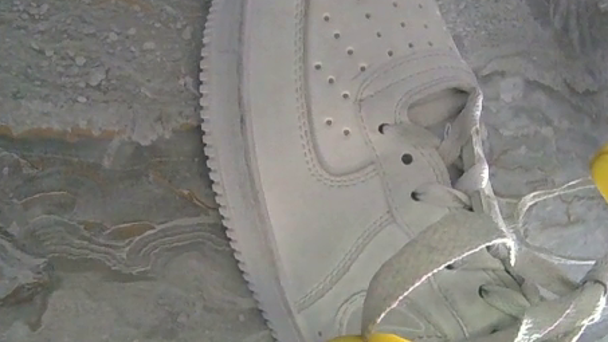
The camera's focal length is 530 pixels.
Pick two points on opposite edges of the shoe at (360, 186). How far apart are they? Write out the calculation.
Actual size ≈ 10.5 cm
Endpoints: (233, 247), (484, 127)
Size in pixels = √((484 − 233)² + (247 − 127)²) = 278 px
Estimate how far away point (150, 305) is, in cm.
19.5
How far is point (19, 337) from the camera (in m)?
0.171
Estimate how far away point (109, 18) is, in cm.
18.8
